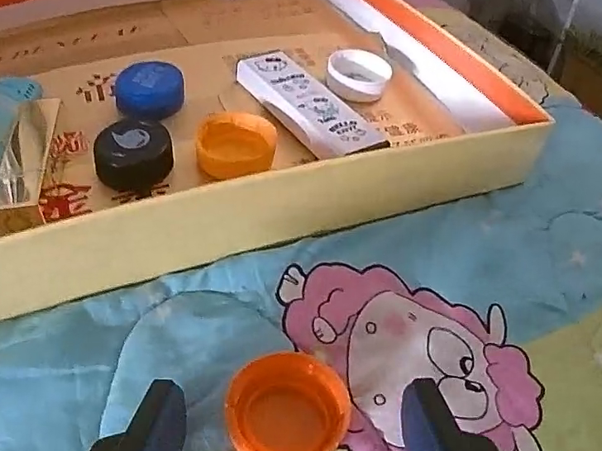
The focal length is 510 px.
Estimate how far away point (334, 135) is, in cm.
18.8
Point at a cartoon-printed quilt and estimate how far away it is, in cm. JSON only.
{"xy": [585, 325], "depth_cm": 15.8}
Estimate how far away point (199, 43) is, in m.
0.247
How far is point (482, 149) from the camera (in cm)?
17.2
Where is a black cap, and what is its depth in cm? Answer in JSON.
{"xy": [135, 154], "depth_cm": 16.9}
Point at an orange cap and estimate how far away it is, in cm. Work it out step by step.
Location: (286, 403)
Endpoints: (226, 414), (349, 414)
Apparent size = 349 - 226 = 123 px
Actual size ≈ 3.0 cm
Depth = focal length * actual size / apparent size = 510 * 3.0 / 123 = 12.4 cm
